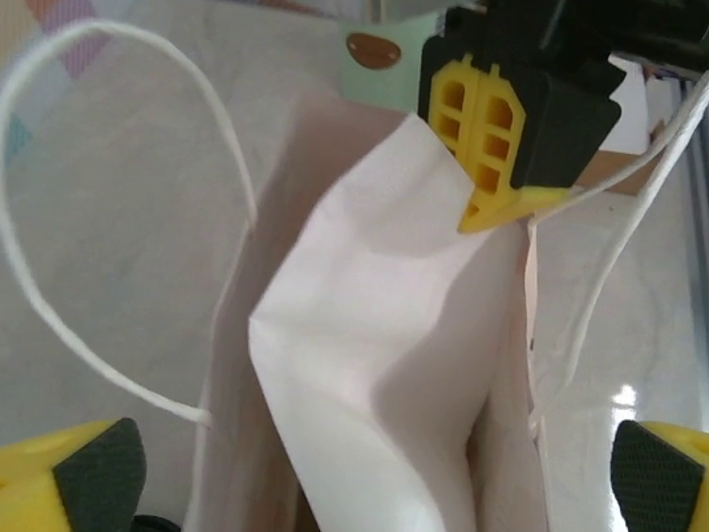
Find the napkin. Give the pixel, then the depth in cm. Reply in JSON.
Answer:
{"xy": [381, 357], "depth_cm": 21.3}

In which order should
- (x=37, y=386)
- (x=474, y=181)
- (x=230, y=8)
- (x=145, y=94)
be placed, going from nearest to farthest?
(x=474, y=181)
(x=37, y=386)
(x=145, y=94)
(x=230, y=8)

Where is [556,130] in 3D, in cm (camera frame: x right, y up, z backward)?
(6.3, 4.2, -15.8)

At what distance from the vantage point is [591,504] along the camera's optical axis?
387 millimetres

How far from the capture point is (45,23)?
0.567 m

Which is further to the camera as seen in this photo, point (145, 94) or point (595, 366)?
point (145, 94)

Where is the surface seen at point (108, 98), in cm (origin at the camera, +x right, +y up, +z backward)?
(-28.6, 19.4, -60.7)

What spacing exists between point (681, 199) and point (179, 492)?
55.1 cm

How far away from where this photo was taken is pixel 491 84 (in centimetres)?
16.0

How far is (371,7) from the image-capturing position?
110mm

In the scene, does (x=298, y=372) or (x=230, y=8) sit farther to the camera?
(x=230, y=8)

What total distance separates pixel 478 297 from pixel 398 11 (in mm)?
137

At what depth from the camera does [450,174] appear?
0.596 ft

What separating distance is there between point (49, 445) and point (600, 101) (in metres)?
0.174

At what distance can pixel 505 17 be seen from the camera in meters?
0.150

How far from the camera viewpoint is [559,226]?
516 millimetres

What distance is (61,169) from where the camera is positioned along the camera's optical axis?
553 millimetres
